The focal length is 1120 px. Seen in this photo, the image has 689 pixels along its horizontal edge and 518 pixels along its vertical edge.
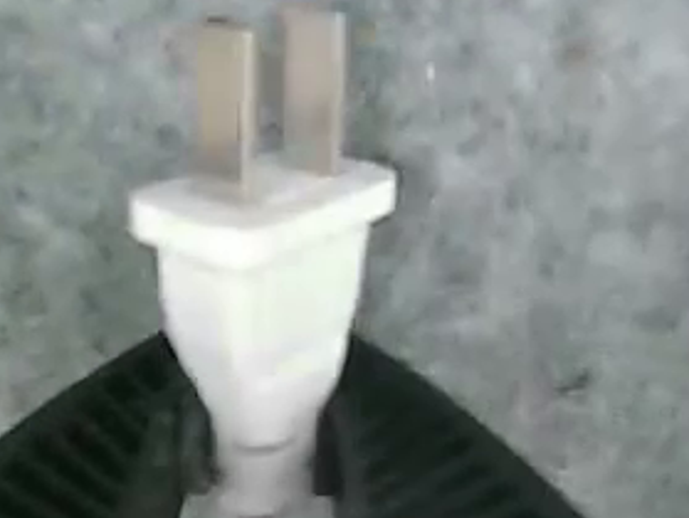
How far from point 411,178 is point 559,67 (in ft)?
0.06

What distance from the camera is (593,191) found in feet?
0.40

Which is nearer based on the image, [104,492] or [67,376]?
[104,492]

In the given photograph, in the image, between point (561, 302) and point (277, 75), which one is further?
point (561, 302)

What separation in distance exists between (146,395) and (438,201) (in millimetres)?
36

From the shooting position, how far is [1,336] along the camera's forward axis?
0.12m

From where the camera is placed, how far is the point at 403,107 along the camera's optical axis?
111 millimetres

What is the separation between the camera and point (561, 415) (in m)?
0.14

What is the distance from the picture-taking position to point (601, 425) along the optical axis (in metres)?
0.14

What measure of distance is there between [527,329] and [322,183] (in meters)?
0.04

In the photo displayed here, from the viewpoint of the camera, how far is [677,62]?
11.3 centimetres

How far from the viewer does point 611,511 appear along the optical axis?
15.2cm

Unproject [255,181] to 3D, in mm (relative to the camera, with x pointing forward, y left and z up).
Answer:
(100, 8, 7)

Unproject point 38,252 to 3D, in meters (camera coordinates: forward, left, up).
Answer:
(0.113, 0.031, 0.001)

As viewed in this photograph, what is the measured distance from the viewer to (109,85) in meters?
0.10

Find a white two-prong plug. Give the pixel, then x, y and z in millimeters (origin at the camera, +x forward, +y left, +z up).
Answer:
(258, 252), at (95, 7, 0)

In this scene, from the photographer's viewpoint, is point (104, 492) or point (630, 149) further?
point (630, 149)

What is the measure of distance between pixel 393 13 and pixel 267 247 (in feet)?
0.09
